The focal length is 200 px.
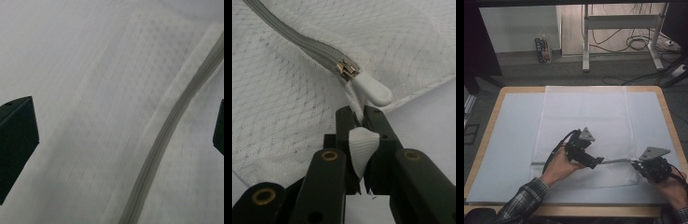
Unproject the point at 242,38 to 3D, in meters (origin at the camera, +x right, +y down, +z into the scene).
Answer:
(-0.074, -0.054, 0.146)

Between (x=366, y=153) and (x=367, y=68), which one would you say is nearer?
(x=366, y=153)

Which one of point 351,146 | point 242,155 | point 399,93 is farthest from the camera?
point 399,93

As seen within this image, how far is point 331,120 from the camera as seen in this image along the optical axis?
119mm

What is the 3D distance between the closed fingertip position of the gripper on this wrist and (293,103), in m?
0.041

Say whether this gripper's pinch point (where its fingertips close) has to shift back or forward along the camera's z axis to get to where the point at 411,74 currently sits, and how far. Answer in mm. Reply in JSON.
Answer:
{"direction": "forward", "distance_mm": 35}

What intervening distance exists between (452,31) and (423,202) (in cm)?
18.4

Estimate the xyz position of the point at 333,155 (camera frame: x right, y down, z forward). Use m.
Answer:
(-0.004, 0.015, 0.072)

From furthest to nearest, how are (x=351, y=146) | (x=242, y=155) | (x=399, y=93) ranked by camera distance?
(x=399, y=93), (x=242, y=155), (x=351, y=146)

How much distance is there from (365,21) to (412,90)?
7.8 centimetres

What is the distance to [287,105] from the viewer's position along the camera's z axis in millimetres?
122

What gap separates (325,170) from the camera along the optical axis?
63mm

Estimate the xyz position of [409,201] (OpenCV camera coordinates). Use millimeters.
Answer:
(19, 25, 57)

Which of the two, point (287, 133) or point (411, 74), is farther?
point (411, 74)

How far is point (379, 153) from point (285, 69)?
0.307ft

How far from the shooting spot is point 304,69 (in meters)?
0.136

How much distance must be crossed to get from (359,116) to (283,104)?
0.052 m

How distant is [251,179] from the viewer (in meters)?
0.094

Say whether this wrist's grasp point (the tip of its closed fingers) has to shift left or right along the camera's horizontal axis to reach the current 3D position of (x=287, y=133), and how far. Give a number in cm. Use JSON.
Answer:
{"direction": "left", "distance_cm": 3.8}

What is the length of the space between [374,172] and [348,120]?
0.082 feet

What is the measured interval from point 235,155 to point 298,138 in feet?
0.105

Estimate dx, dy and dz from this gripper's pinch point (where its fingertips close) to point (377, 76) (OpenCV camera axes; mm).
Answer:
(17, -31, 30)

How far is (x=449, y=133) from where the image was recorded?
0.143 metres

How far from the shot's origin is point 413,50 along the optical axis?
0.163 meters

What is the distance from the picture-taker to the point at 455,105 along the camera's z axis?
0.153m

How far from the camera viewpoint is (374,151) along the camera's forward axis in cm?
7.5
